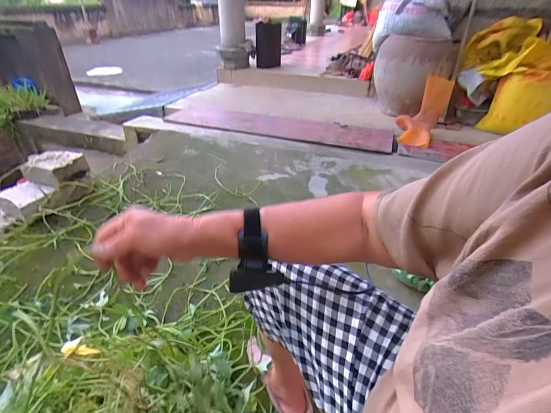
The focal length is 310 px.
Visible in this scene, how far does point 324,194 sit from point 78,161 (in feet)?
4.336

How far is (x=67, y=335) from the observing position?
3.230 feet

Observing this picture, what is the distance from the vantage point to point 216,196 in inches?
63.23

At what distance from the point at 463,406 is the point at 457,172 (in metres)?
0.183

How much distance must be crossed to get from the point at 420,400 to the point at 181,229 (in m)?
0.288

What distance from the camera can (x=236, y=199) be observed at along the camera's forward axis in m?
1.646

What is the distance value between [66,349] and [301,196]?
4.123 ft

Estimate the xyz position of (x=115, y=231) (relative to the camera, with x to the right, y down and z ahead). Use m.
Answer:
(-0.199, 0.030, 0.386)

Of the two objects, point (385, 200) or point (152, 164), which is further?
point (152, 164)

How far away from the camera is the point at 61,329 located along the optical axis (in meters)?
0.996

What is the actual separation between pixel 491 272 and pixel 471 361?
0.063 m

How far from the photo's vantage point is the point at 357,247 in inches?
15.60

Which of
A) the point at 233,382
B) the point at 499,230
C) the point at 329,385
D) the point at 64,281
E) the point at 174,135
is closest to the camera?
the point at 499,230

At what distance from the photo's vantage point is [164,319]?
1.033 meters

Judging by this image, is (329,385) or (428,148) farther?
(428,148)

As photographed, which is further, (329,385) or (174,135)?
(174,135)

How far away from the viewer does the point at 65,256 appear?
1268 millimetres

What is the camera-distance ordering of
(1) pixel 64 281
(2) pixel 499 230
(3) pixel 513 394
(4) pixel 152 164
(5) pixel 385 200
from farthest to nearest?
(4) pixel 152 164, (1) pixel 64 281, (5) pixel 385 200, (2) pixel 499 230, (3) pixel 513 394

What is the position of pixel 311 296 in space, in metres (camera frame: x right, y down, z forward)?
(0.056, 0.139, 0.480)

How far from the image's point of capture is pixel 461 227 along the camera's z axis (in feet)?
0.868

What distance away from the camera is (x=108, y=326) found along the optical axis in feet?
3.293

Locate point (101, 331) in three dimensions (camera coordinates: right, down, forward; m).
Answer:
(-0.551, 0.398, 0.989)

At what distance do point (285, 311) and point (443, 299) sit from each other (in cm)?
29.1
